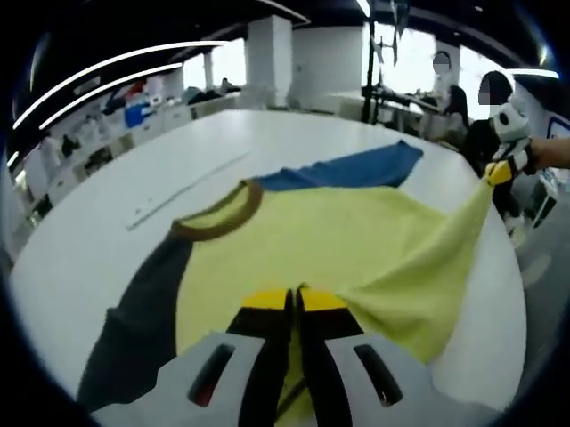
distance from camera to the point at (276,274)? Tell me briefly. Roughly 0.159m.
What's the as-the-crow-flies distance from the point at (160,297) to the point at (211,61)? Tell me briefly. Roughly 6.293m.
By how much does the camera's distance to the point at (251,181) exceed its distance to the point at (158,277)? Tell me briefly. 0.131m farther.
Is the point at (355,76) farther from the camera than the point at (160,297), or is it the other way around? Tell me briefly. The point at (355,76) is further away.
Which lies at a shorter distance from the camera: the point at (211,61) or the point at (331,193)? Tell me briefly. I'd say the point at (331,193).
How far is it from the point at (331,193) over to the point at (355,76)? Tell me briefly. Somewhere around 4.438m.
